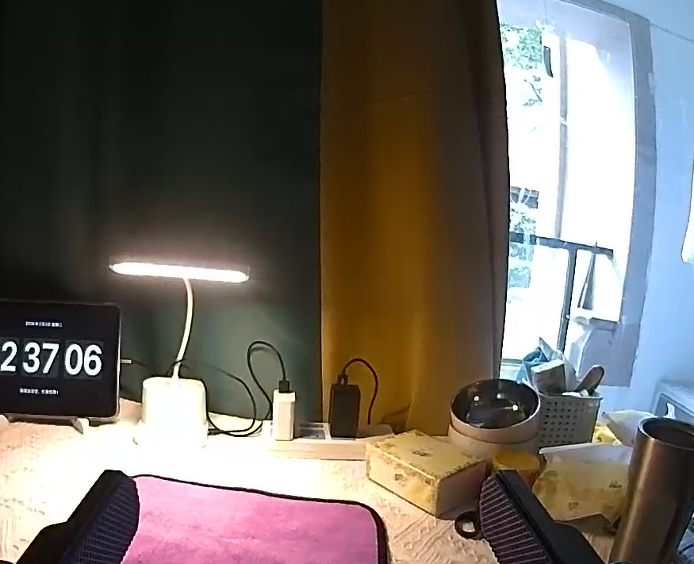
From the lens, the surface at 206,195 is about 0.667 metres away.
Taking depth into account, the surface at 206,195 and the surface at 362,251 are 0.235 metres apart.
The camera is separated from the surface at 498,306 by 0.679 metres.
